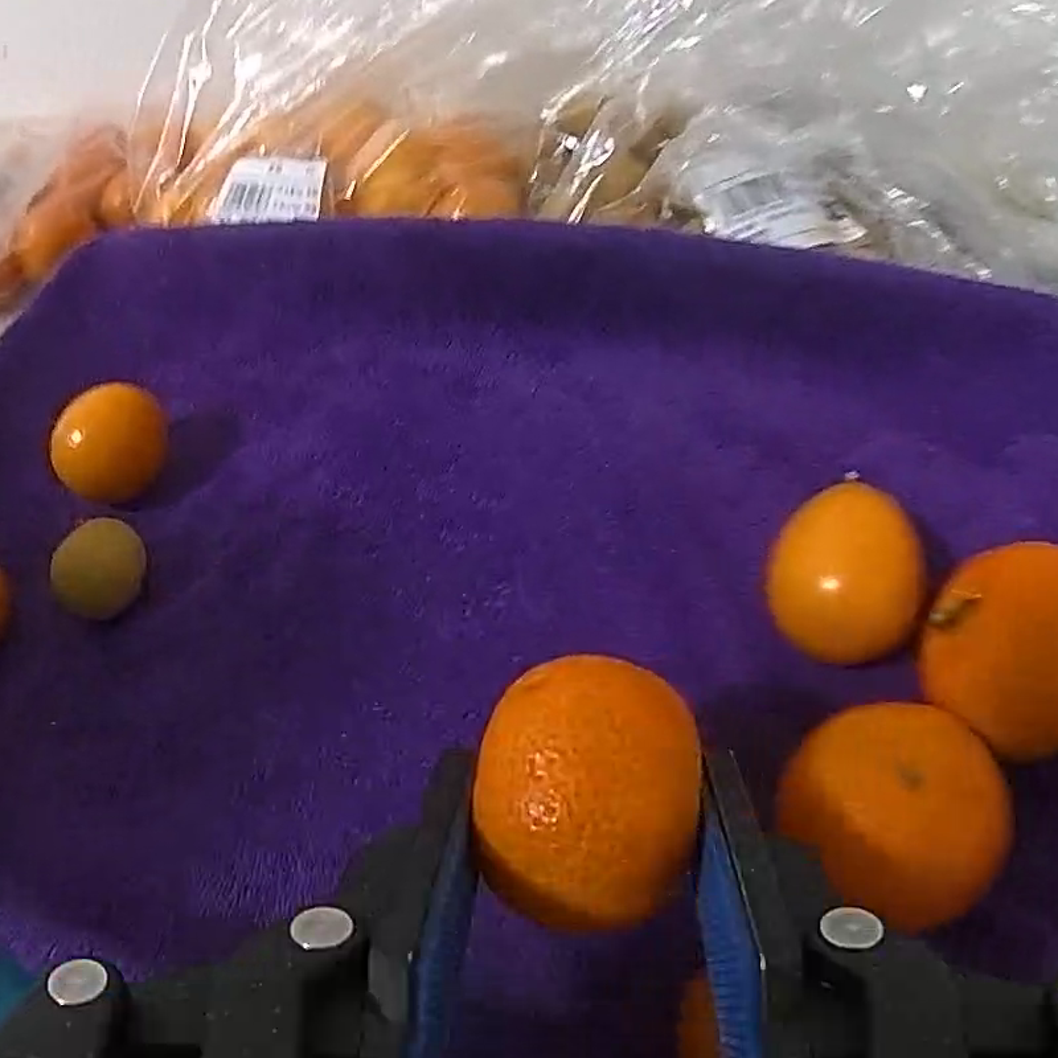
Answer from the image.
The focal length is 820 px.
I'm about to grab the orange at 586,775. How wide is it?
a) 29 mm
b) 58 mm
a
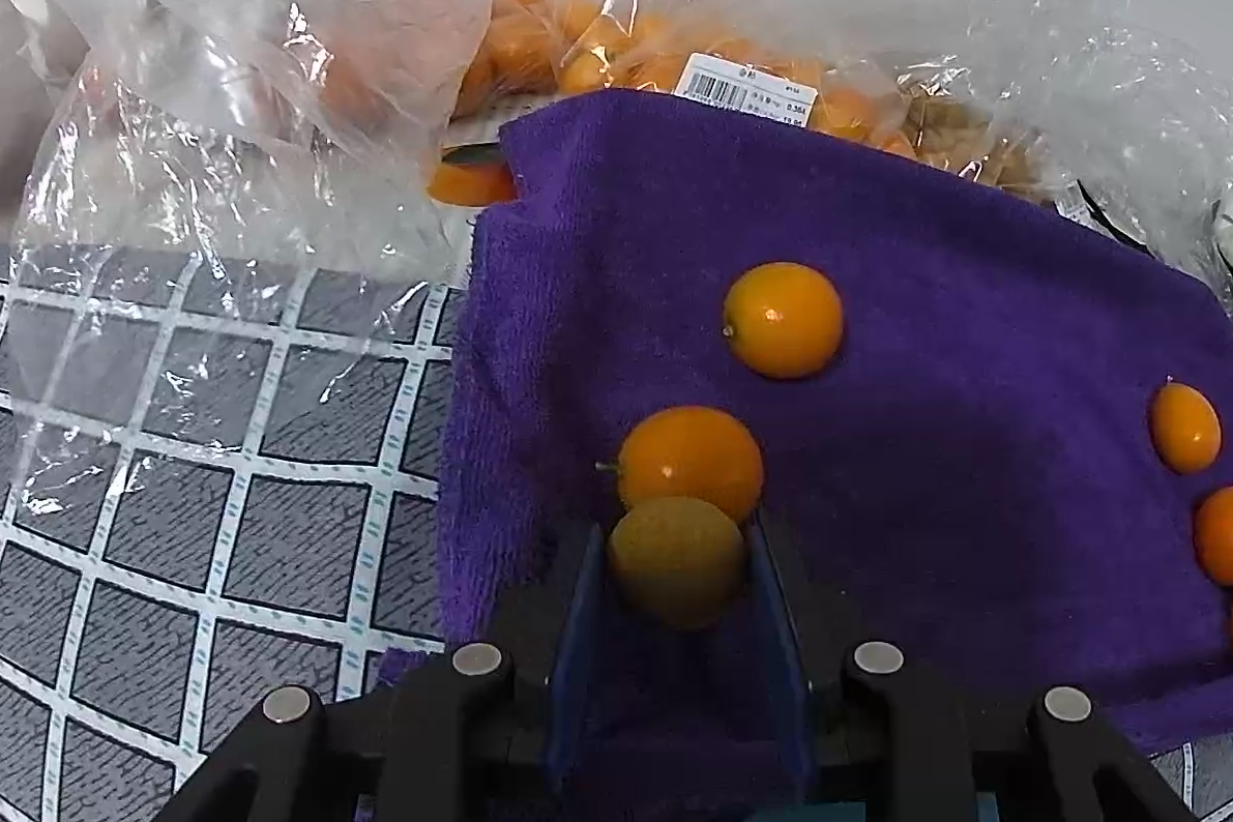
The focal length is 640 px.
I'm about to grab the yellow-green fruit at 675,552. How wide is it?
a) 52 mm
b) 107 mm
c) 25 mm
c
